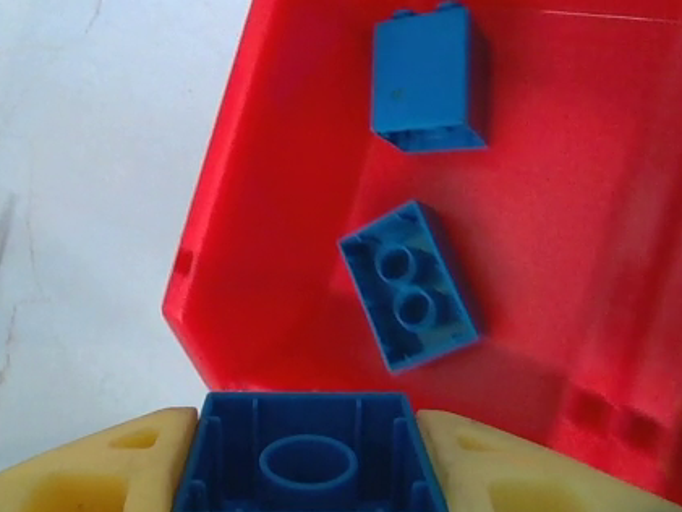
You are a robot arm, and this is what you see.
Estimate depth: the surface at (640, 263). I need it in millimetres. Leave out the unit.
132
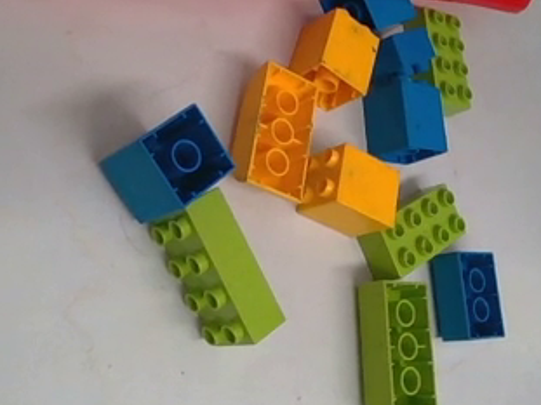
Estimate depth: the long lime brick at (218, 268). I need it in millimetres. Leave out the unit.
276
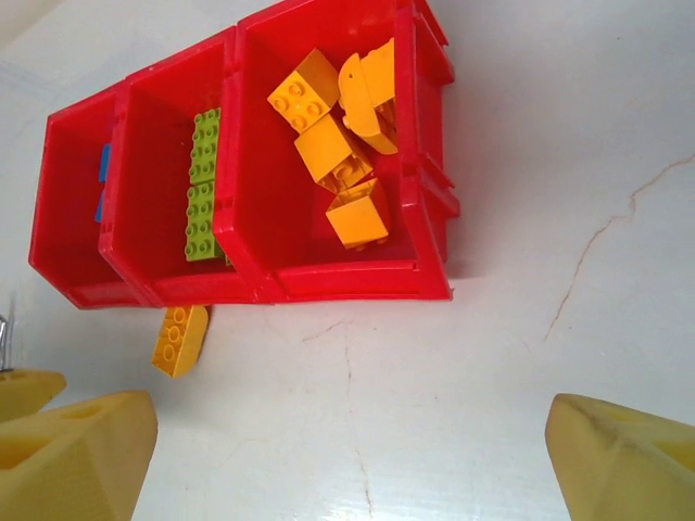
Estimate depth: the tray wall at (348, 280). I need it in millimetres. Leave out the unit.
243
